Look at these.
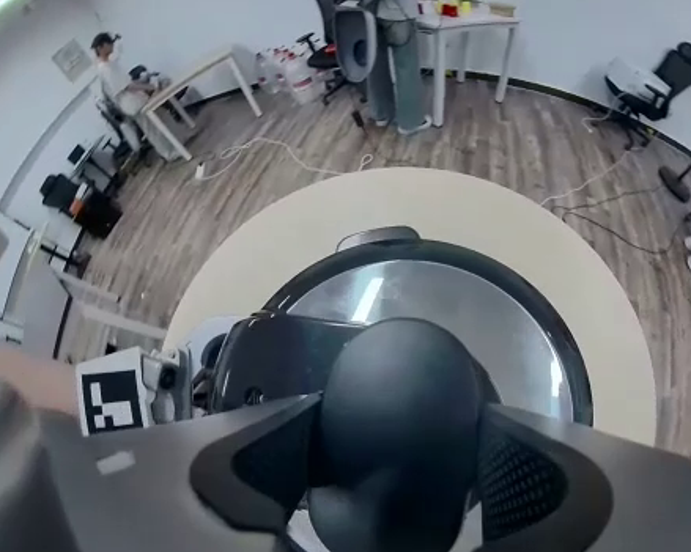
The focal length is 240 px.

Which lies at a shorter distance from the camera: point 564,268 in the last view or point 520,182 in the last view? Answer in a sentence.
Between point 564,268 in the last view and point 520,182 in the last view, the lens is nearest to point 564,268 in the last view.
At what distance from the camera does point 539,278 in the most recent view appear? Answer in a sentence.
Seen from the camera, point 539,278 in the most recent view lies at a depth of 32.8 centimeters.
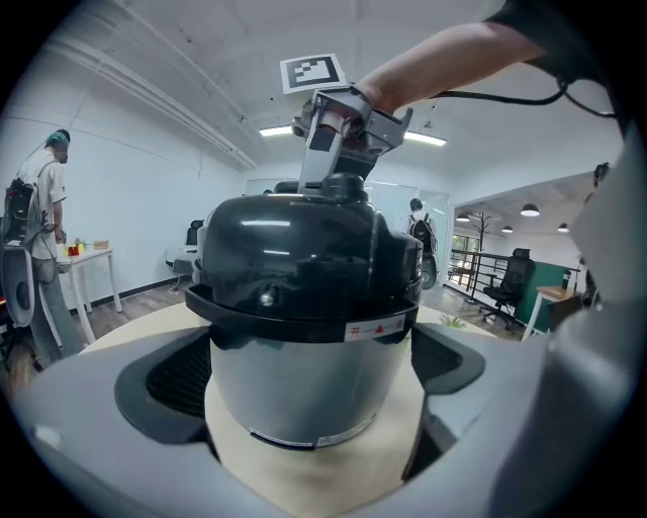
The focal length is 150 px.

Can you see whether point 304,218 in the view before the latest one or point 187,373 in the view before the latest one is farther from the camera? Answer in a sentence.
As for point 304,218 in the view before the latest one and point 187,373 in the view before the latest one, the farther away is point 304,218 in the view before the latest one.
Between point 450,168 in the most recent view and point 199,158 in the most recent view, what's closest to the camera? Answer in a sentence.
Looking at point 450,168 in the most recent view and point 199,158 in the most recent view, the camera sits closer to point 199,158 in the most recent view.
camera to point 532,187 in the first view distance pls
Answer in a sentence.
The camera depth at point 532,187 in the first view is 119.2 centimeters.
